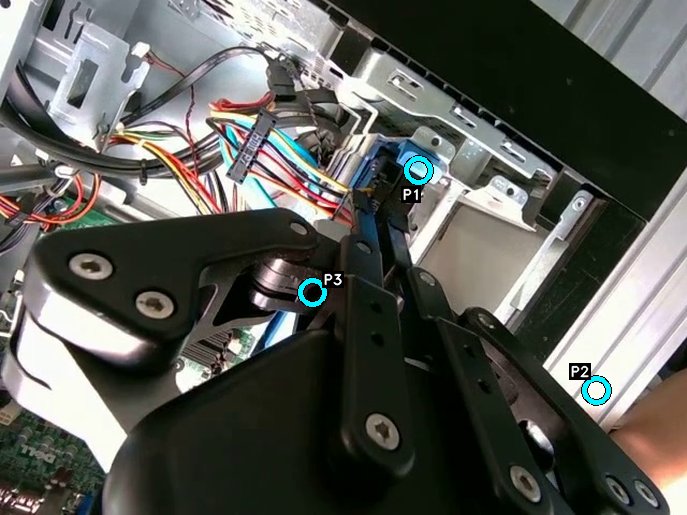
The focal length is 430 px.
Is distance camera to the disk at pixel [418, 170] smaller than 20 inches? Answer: yes
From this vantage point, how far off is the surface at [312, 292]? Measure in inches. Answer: roughly 4.3 inches
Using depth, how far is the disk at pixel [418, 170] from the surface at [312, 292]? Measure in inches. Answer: roughly 2.8 inches
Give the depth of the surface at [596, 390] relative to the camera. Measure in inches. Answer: roughly 15.1 inches
